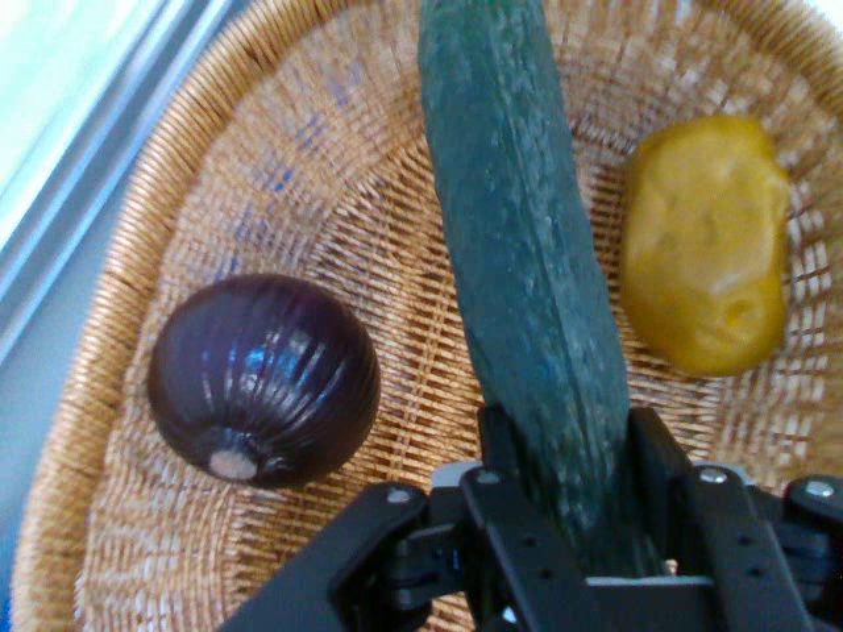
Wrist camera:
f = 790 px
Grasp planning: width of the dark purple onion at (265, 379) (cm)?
7.7 cm
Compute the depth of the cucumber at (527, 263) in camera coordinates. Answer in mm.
168 mm
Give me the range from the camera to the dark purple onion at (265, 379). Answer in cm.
25.2 cm
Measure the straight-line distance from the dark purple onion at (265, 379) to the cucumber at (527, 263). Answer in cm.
11.5 cm
